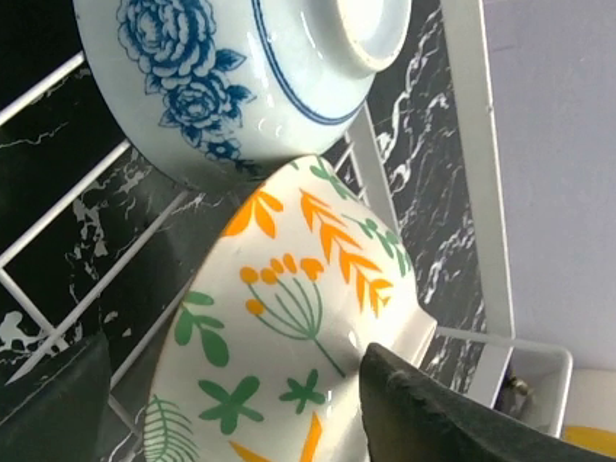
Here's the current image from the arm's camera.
> is the dish rack at x=465, y=73 behind the blue-rose bowl at x=221, y=45 depth-wise
Yes or no?
yes
> distance the dish rack at x=465, y=73 and the floral bowl at x=292, y=292
No need to be exact. Tell me briefly.
Approximately 140 millimeters.
> Check: the floral bowl at x=292, y=292 nearer than 210 millimeters to camera? Yes or no?
yes
> Tell me: pixel x=433, y=16 or pixel x=413, y=336, which is nearer the camera? Tell me briefly.
That's pixel x=413, y=336.
> Depth reading at pixel x=318, y=358? No need to be exact. Tell me briefly.
Close to 143 millimeters.
> Camera distance of pixel x=247, y=135? No need to be exact. Tell me briefly.
About 160 millimeters from the camera.
> Pixel x=347, y=73 and pixel x=89, y=343: which is further from the camera? Tell me briefly.
Pixel x=347, y=73 is deeper.
> Q: distance between pixel x=413, y=336 and the blue-rose bowl at x=221, y=45? No need to be exact. Tell me briefly.
roughly 95 millimeters
